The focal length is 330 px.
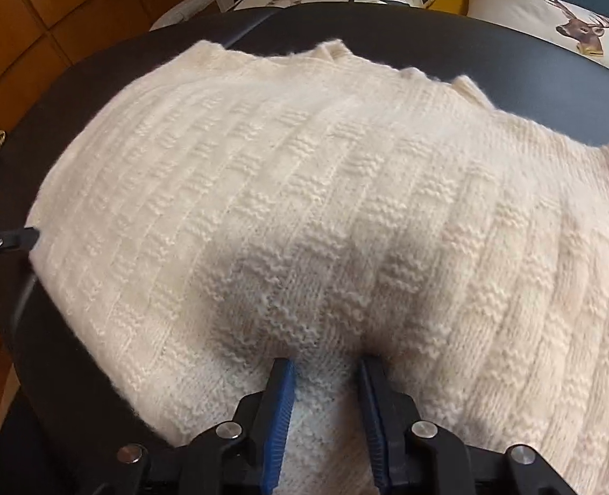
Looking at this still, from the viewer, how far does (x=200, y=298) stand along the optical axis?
0.145 m

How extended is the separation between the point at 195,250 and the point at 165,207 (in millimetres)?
36

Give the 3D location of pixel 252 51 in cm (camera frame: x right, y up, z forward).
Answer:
(-5.8, 21.0, 30.8)

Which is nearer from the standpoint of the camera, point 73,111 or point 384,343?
point 384,343

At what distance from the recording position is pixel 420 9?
29.6cm

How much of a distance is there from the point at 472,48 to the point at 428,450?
31.5 centimetres

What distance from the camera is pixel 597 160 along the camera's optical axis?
0.145 meters

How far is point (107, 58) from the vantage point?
519 millimetres

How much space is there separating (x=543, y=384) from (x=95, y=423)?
0.236 m

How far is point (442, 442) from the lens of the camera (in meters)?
0.068

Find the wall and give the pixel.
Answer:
(12, 0)

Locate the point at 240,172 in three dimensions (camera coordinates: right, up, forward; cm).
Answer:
(-3.3, 3.8, 16.4)

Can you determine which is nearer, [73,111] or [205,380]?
[205,380]

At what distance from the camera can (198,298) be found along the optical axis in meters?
0.145

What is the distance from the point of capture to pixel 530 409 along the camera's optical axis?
91 mm

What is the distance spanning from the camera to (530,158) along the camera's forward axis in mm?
154

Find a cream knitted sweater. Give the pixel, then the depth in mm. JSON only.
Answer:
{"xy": [334, 204], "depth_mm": 143}

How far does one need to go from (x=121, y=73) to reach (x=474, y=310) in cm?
54.5

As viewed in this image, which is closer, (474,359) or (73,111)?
(474,359)
